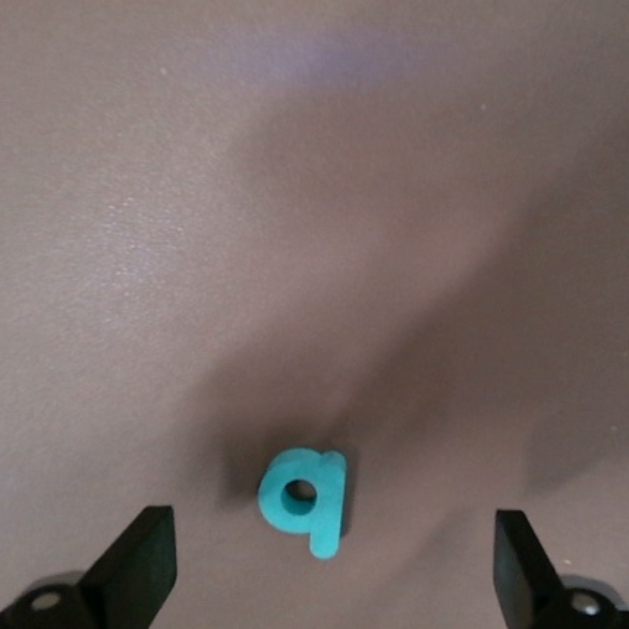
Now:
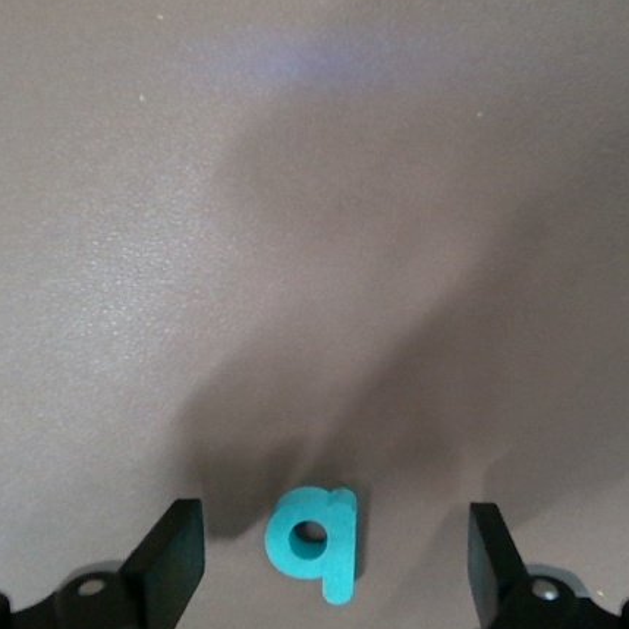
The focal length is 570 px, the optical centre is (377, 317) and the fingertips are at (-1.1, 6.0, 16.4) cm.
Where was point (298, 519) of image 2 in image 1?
[290, 478]
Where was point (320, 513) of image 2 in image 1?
[311, 473]
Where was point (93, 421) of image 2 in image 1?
[101, 376]
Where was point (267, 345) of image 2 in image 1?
[270, 313]
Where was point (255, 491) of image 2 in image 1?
[252, 450]
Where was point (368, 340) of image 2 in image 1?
[368, 315]
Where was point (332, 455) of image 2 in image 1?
[326, 420]
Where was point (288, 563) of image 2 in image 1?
[278, 518]
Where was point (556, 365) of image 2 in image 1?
[547, 349]
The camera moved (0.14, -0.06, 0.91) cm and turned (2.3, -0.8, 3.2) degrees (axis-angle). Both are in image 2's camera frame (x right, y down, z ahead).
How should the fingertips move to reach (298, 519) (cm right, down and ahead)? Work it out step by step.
Same point in image 1: (290, 478)
Lens distortion: small, but the shift is too small to rely on once the turn is undone
Depth by eye ≈ 15.0 cm
Right of the camera = (x - centre x) * depth / focal length = (298 - 377) * 15.0 / 570 = -2.1 cm
Down from the camera = (y - centre y) * depth / focal length = (519 - 317) * 15.0 / 570 = 5.3 cm
Offset = (right, down, depth) - fingertips = (-2.1, 5.3, 15.0) - (-1.1, 6.0, 16.4) = (-1.0, -0.7, -1.4) cm
Between the fingers? yes
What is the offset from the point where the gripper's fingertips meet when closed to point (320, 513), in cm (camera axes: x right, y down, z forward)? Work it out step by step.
Same point in image 1: (311, 473)
Lens distortion: small, but the shift is too small to rely on once the turn is undone
Depth by eye ≈ 15.0 cm
Right of the camera = (x - centre x) * depth / focal length = (320 - 377) * 15.0 / 570 = -1.5 cm
Down from the camera = (y - centre y) * depth / focal length = (513 - 317) * 15.0 / 570 = 5.2 cm
Offset = (right, down, depth) - fingertips = (-1.5, 5.2, 15.0) - (-1.1, 6.0, 16.4) = (-0.4, -0.8, -1.4) cm
Between the fingers? yes
